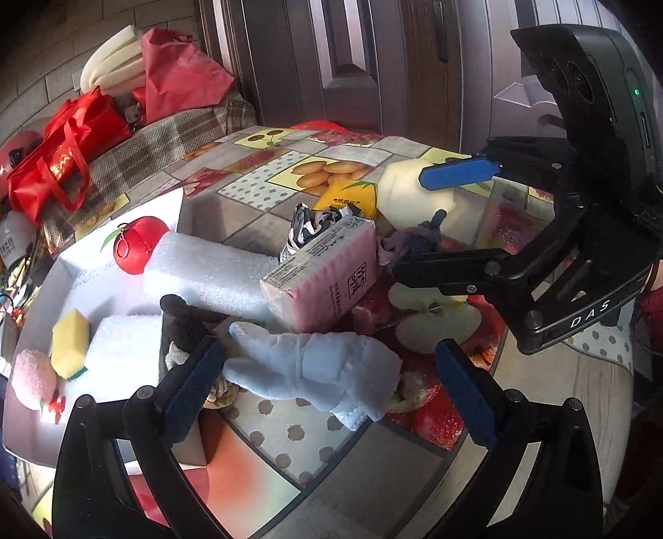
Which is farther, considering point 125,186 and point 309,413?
point 125,186

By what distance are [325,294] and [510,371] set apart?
12.5 cm

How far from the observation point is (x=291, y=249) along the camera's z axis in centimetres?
16.5

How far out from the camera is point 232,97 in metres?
0.597

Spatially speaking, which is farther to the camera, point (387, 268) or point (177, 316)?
point (387, 268)

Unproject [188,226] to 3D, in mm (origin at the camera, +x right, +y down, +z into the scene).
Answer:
(-158, -51, 254)

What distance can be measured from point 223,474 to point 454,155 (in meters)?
0.466

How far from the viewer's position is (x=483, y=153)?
14.1 centimetres

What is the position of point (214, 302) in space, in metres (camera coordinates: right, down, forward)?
(-0.069, 0.018, 0.142)

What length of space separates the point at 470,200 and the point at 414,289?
6.25 inches

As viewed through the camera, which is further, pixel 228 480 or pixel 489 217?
pixel 489 217

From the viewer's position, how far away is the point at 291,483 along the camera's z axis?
0.095 m

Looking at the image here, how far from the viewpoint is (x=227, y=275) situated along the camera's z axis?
14.8 cm

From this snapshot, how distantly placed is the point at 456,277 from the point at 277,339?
0.086m

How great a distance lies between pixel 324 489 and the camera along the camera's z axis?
0.304 ft

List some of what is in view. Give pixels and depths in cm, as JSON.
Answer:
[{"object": "dark plush toy", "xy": [187, 319], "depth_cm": 12.2}]

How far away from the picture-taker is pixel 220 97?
555 mm

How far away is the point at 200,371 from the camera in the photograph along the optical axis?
0.084 m
